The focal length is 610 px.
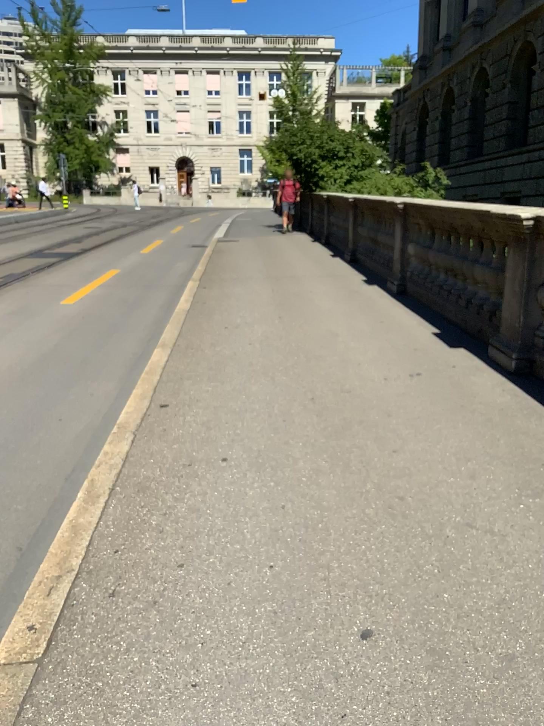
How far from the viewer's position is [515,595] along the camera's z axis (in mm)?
2010

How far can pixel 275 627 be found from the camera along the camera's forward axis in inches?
75.4

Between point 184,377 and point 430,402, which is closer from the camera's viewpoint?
point 430,402

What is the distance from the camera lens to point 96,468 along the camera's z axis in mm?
2986

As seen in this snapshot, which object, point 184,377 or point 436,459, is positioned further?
point 184,377

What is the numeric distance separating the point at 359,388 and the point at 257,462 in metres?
1.24

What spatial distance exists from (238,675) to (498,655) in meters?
0.76

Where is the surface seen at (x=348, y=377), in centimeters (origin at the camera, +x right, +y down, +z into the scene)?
(53, 11, 425)

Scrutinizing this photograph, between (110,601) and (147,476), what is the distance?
2.95 feet

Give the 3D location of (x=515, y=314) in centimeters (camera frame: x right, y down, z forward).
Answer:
(174, -33, 436)

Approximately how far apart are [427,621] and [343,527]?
0.59 metres

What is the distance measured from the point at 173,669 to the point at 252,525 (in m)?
0.79

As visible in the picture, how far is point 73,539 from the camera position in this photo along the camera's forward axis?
242 centimetres

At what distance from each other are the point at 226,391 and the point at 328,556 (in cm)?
190

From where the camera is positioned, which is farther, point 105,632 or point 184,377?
point 184,377

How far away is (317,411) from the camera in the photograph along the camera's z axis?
3.67 metres

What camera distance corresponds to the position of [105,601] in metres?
2.05

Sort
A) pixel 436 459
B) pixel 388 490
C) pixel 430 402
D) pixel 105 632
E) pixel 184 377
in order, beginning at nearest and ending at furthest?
1. pixel 105 632
2. pixel 388 490
3. pixel 436 459
4. pixel 430 402
5. pixel 184 377

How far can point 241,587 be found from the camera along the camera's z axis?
211 cm

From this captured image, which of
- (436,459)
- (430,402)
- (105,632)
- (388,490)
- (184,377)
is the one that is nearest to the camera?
(105,632)

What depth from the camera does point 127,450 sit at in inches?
126

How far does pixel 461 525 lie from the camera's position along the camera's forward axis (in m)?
2.42

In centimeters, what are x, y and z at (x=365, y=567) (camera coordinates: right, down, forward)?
(33, 74, 219)
